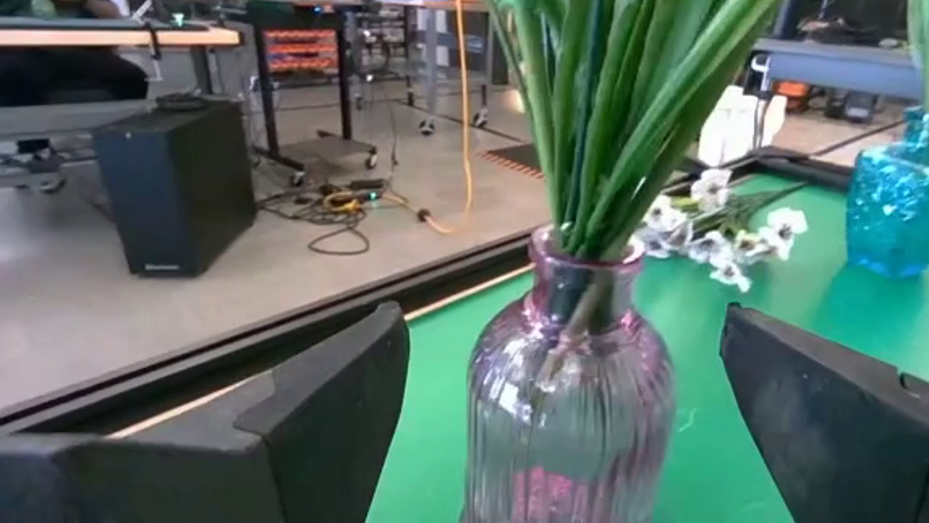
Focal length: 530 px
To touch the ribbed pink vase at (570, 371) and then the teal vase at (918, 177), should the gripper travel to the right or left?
right
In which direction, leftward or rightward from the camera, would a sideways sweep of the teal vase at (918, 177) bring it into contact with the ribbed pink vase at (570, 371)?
leftward
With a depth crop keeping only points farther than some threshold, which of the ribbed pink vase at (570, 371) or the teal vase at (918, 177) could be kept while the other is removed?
the teal vase
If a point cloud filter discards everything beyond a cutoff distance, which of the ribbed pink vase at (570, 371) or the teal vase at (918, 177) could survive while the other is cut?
the ribbed pink vase
